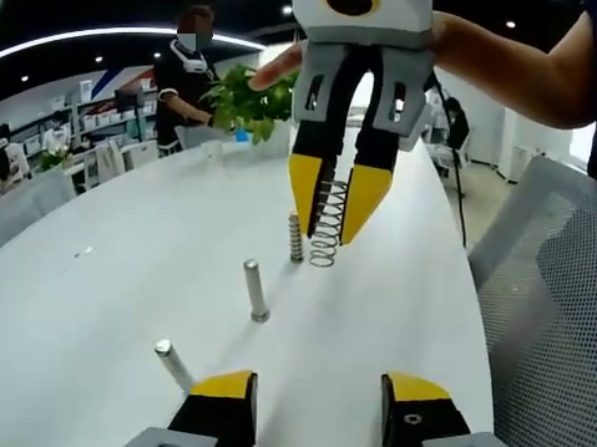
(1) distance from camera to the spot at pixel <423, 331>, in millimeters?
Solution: About 194 millimeters.
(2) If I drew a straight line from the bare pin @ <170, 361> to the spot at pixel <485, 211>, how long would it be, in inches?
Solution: About 125 inches.
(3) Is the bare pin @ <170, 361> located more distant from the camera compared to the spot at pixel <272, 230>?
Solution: No.
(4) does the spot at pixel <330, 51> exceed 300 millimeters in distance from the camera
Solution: No.
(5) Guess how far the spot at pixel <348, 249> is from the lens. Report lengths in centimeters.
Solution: About 32 centimeters.
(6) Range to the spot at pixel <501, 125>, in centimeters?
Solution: About 365 centimeters.
